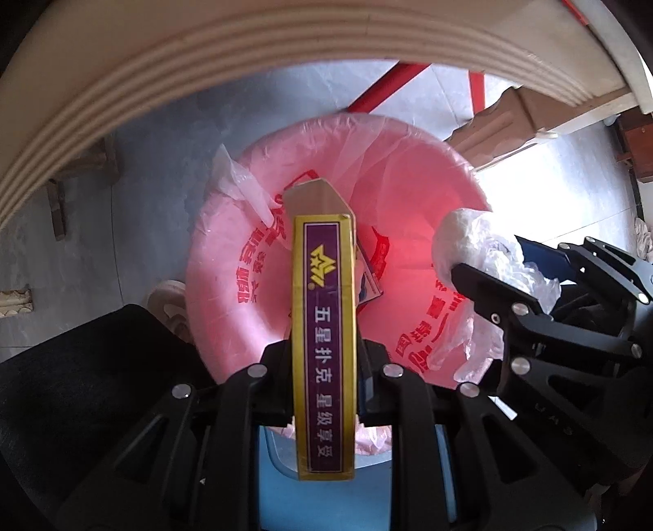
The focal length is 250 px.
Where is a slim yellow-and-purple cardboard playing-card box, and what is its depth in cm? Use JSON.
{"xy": [323, 336], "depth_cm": 7.1}
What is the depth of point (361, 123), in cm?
15.9
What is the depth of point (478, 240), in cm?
11.0
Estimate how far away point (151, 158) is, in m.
0.388
